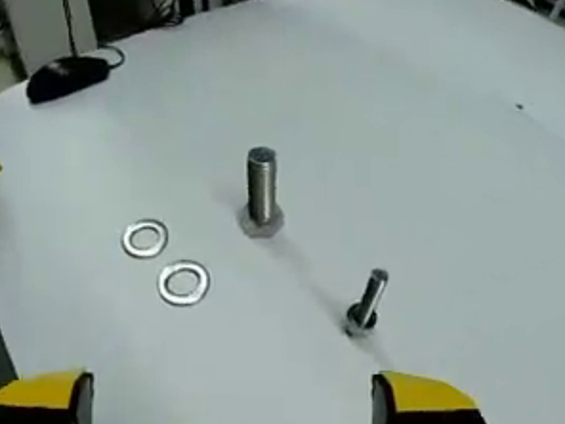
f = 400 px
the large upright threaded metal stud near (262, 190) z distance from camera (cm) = 27
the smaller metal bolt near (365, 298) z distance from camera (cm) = 23
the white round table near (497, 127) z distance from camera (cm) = 42
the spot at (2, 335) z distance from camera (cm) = 22
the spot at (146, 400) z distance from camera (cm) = 21
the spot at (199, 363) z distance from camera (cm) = 23
